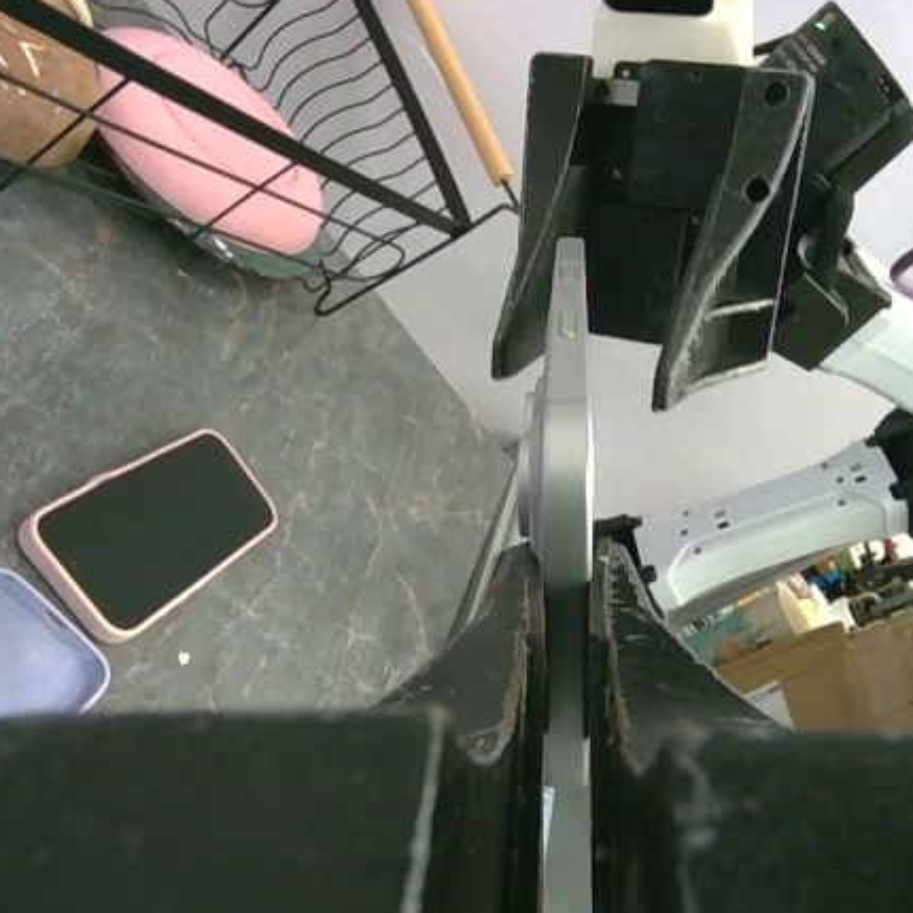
Input: How wide does the hand have to open to take the phone near (132, 542)? (Unit: inches) Digits only.
Output: 3.0
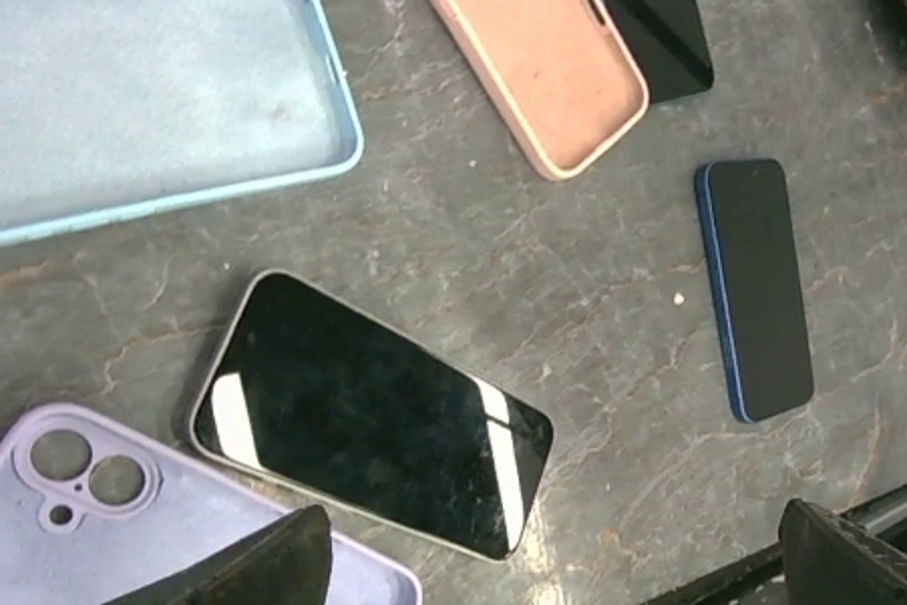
Input: How wide does the hand have to open to take the black phone near (320, 400)? (Unit: inches) Digits only.
Output: 2.7
